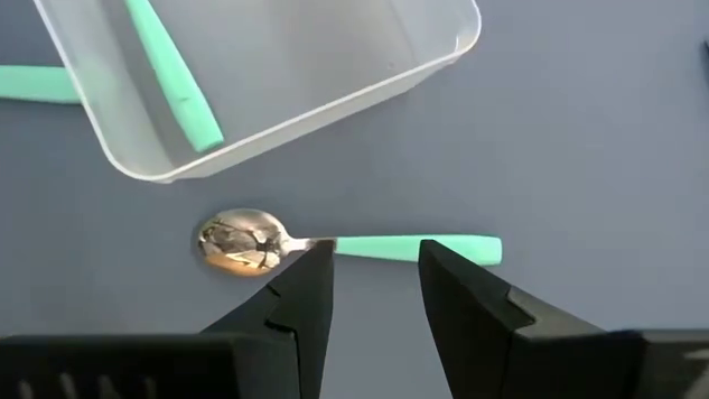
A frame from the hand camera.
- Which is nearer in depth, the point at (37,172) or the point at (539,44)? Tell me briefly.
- The nearer one is the point at (37,172).
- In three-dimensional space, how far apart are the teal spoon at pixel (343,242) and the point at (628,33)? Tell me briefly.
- Approximately 273 millimetres.
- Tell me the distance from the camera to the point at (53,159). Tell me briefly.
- Roughly 205 millimetres.
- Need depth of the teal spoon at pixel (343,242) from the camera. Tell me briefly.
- It's about 225 millimetres away.
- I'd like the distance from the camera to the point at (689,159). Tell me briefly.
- Looks like 282 millimetres.
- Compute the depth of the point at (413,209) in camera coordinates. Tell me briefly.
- Roughly 240 millimetres.
